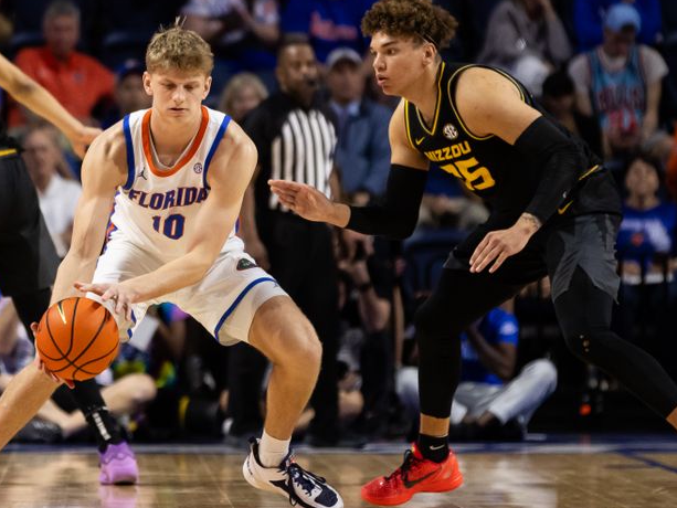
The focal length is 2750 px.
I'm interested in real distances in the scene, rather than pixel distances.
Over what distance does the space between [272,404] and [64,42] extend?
1013cm

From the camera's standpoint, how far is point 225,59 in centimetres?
2016

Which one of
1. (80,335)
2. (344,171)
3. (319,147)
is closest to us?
(80,335)

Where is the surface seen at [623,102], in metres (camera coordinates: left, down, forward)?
(-2.07, -1.10, 19.94)

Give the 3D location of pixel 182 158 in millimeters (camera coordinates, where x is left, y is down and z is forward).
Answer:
(532, -327, 9387)

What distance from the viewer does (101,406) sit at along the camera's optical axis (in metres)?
11.4

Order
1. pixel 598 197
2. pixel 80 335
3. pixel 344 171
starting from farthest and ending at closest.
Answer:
pixel 344 171 > pixel 598 197 > pixel 80 335

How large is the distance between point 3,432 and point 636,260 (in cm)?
826

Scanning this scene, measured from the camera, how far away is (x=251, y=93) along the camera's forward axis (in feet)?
52.1

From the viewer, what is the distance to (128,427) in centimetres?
1517

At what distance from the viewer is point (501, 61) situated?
20126mm

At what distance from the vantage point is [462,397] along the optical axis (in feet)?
51.4

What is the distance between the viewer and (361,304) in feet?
50.6

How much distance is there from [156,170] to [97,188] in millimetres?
351

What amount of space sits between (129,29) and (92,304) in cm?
1313

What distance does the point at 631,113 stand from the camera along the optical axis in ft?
65.3

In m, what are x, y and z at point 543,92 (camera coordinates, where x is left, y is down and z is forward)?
(-1.35, -1.06, 18.07)

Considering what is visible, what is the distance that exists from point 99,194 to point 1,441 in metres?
0.89

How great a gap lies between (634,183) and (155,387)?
3.78 m

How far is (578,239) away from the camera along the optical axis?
9629 millimetres

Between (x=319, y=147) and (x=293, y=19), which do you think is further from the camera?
(x=293, y=19)

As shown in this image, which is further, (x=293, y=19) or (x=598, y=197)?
(x=293, y=19)

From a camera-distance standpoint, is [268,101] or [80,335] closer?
[80,335]
